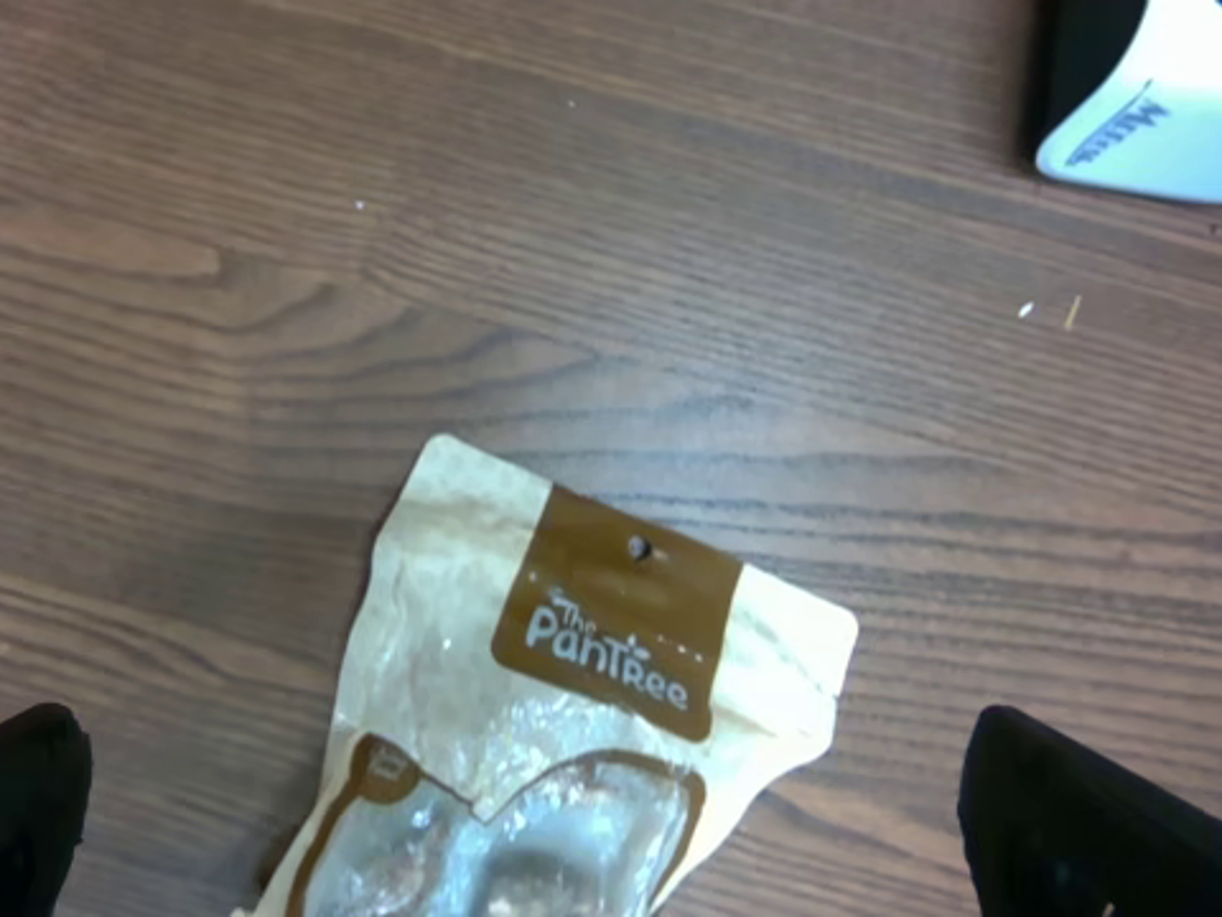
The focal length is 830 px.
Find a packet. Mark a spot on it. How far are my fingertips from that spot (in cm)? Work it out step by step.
Where the fingertips would meet: at (507, 755), depth ≈ 9.5 cm
Packet: at (589, 689), depth ≈ 26.6 cm
Ahead = object depth - fingertip depth = 26.6 - 9.5 = 17.1 cm
Right of the fingertips ≈ 2.5 cm
Down from the fingertips ≈ 3.9 cm
Distance = √(ahead² + right² + down²) = √(17.1² + 2.5² + 3.9²) = 17.7 cm
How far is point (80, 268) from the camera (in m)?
0.283
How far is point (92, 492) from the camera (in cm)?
27.7
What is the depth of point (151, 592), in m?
0.276
